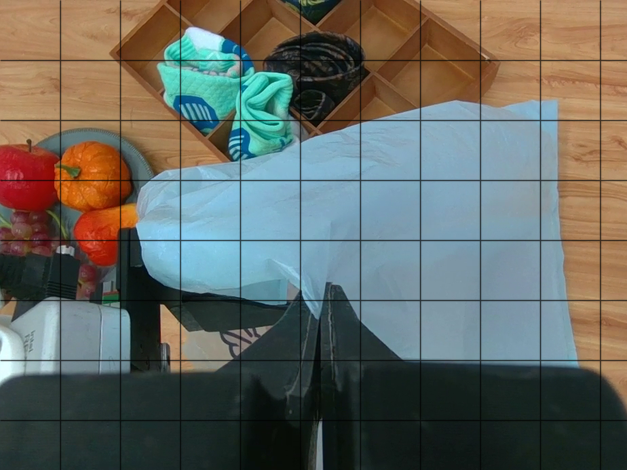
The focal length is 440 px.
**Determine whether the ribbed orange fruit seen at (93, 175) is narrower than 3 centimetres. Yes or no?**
No

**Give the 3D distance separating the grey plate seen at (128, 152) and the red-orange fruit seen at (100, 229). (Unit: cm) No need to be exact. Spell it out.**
Eleven centimetres

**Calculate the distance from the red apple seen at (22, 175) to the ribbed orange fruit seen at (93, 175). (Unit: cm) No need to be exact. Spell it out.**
Eight centimetres

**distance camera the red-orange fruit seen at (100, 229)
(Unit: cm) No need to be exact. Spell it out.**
Forty-five centimetres

